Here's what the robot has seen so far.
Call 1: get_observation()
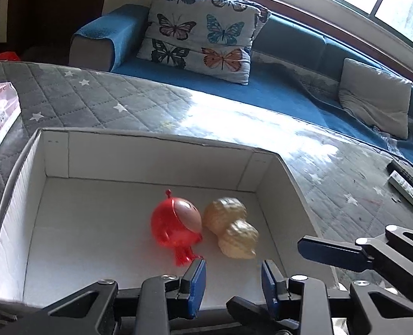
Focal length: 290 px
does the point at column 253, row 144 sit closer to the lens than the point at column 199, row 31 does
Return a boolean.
true
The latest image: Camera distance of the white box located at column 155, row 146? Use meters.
0.300 meters
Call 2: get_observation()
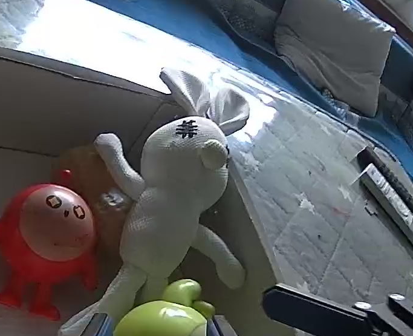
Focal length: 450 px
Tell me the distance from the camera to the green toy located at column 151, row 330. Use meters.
0.170 meters
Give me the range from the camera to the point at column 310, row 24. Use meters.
1.847 meters
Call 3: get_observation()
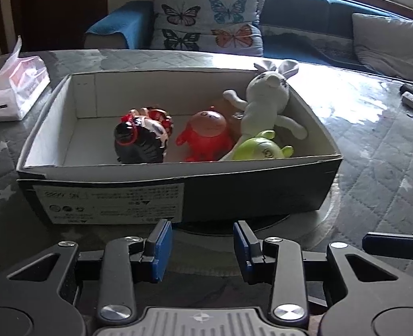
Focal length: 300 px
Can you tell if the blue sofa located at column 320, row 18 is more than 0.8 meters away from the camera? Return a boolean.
true
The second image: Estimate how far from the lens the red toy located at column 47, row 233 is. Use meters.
0.192 meters
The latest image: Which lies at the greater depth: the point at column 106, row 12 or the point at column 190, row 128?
the point at column 106, row 12
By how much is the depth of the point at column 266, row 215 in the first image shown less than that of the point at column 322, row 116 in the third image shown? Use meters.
0.087 meters
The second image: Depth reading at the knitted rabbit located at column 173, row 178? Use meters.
0.235 meters
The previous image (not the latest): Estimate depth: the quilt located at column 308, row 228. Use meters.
0.417 meters
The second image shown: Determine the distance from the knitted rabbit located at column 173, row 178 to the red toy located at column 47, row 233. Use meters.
0.073 meters
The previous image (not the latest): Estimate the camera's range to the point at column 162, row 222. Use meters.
0.224 meters
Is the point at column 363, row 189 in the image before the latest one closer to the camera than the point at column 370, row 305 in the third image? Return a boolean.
false
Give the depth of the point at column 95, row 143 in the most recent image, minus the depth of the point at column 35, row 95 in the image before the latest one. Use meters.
0.094 meters
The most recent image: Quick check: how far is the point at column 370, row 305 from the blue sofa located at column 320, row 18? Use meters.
2.004 meters
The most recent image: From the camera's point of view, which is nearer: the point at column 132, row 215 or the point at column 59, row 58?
the point at column 132, row 215
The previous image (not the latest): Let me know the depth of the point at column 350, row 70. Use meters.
1.923 meters
